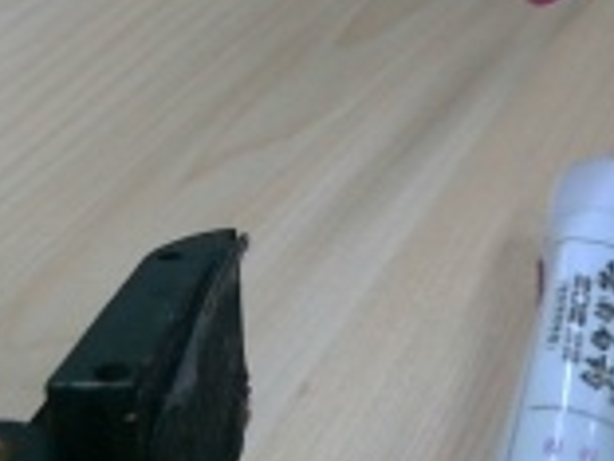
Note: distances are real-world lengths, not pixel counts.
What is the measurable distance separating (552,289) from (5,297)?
0.460ft

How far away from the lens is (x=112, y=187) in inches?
10.20

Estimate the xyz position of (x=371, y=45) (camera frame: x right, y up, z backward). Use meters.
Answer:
(0.024, 0.067, -0.307)

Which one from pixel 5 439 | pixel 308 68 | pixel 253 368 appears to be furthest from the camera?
pixel 308 68

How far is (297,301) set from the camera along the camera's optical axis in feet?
0.73

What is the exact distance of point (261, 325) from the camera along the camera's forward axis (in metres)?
0.22

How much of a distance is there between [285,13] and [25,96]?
0.319 ft

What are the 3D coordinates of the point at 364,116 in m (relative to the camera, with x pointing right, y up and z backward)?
(0.019, 0.037, -0.277)

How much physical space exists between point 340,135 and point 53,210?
0.09 meters

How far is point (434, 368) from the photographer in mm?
205

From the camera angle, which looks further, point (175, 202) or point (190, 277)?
point (175, 202)

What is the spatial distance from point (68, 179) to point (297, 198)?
0.227ft

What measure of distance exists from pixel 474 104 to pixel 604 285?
0.380ft

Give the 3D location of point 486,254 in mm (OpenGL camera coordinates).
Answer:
(49, -6, -230)

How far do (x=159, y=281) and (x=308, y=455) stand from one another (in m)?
0.11

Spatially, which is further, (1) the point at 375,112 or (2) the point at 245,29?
(2) the point at 245,29

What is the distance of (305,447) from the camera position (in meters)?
0.19

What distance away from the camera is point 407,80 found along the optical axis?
0.29m

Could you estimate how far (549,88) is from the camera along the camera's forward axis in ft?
0.93

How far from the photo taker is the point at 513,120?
272mm

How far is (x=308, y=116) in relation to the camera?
0.914 feet

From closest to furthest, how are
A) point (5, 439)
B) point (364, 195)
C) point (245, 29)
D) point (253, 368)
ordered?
point (5, 439), point (253, 368), point (364, 195), point (245, 29)

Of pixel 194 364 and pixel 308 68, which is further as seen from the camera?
pixel 308 68
